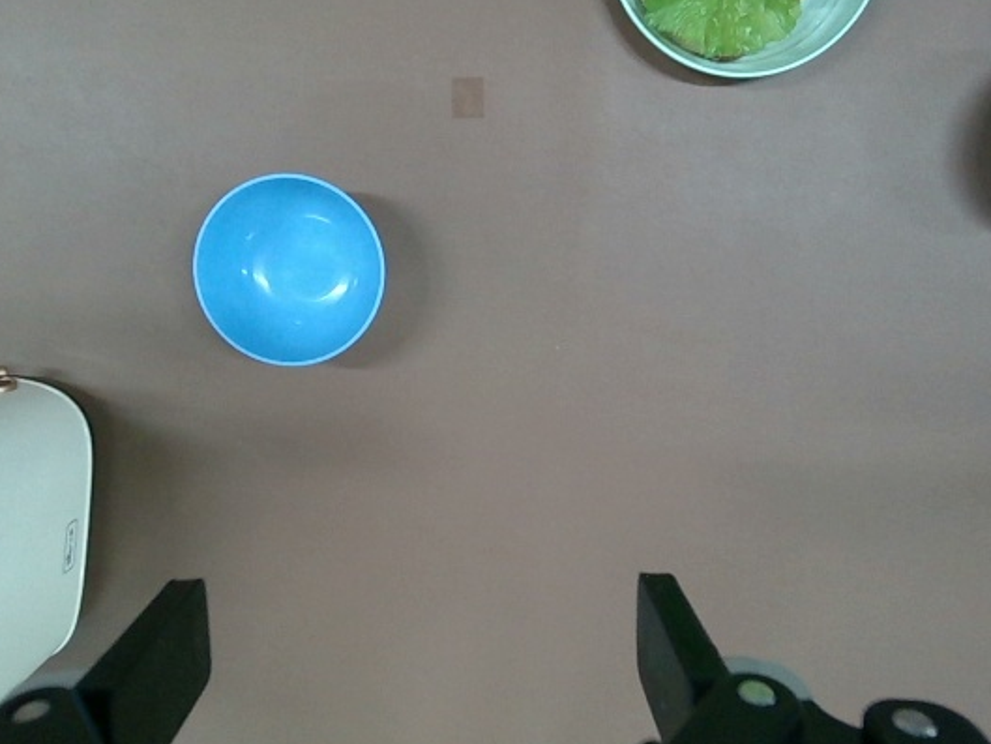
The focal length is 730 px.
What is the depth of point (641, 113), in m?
0.541
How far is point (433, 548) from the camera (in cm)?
58.4
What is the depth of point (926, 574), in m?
0.582
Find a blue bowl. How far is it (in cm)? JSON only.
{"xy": [289, 270], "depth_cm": 55.3}
